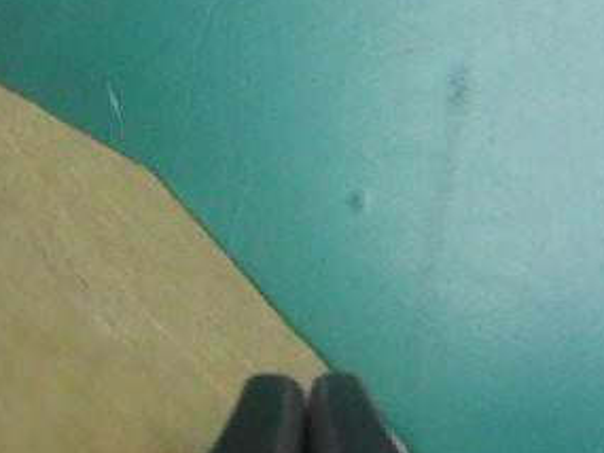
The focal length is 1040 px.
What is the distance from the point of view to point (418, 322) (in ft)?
0.840

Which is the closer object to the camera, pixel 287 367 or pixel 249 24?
pixel 287 367

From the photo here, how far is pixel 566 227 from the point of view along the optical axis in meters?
0.249

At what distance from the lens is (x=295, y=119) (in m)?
0.272

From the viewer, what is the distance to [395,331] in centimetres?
25.7

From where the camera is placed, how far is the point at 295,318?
0.265 m

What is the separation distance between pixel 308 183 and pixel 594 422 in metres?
0.089

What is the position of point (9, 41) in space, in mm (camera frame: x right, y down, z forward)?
(-84, -53, 299)

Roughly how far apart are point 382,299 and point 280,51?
0.233 ft

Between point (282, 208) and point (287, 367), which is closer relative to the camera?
point (287, 367)

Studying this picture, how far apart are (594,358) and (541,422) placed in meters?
0.019

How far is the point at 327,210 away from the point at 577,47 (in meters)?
0.073

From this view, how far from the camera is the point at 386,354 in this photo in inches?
10.12

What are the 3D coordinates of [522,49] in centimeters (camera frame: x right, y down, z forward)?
(5.5, -4.4, 25.8)

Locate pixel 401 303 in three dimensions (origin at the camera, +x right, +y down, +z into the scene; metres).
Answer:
(0.024, 0.019, 0.258)

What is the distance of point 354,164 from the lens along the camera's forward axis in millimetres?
266

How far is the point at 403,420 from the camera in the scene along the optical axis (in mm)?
254

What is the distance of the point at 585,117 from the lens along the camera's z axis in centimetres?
25.2

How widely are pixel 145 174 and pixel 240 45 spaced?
0.043 metres

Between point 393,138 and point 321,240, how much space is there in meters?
0.032
